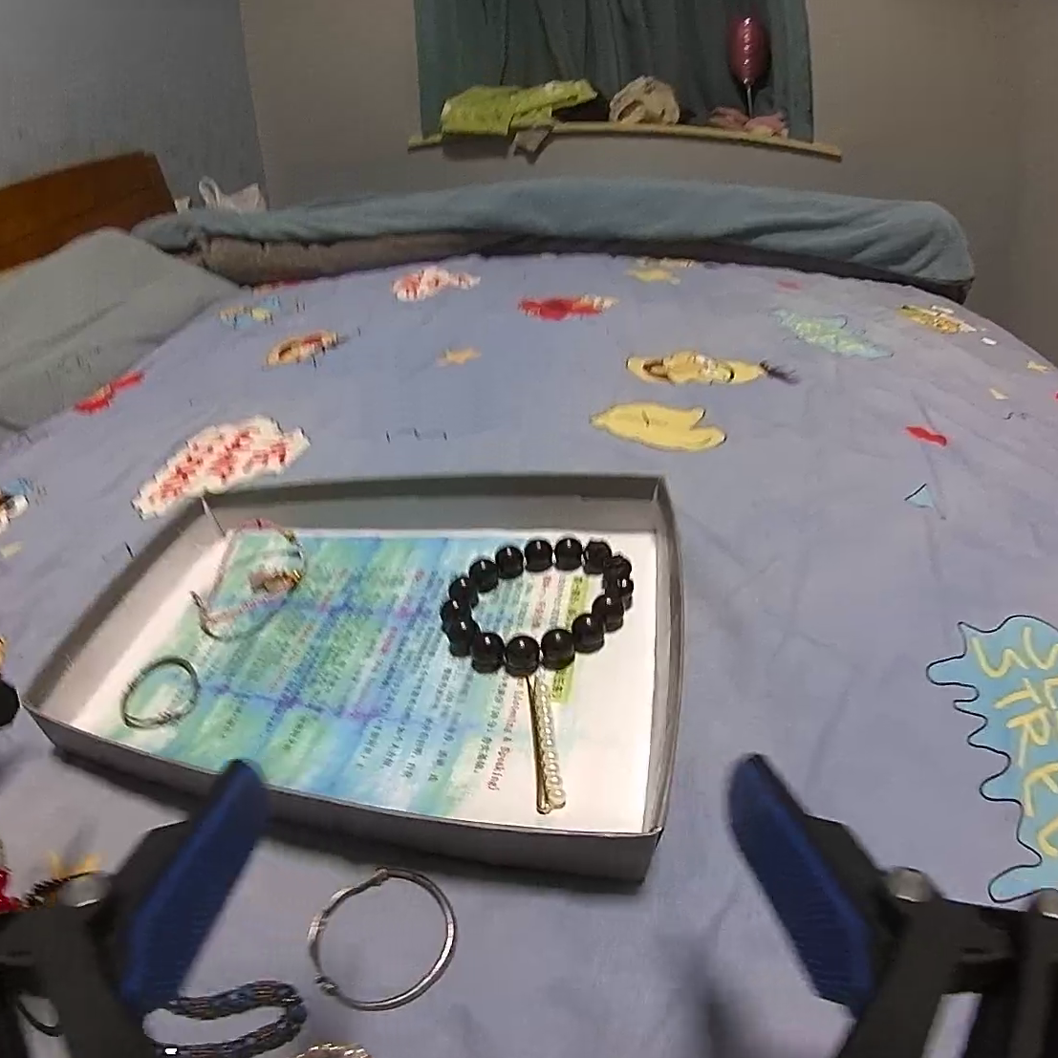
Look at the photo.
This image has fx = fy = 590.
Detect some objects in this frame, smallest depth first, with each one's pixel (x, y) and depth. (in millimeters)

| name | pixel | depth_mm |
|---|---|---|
| black bead bracelet | [522, 656] | 239 |
| gray shallow box | [59, 690] | 247 |

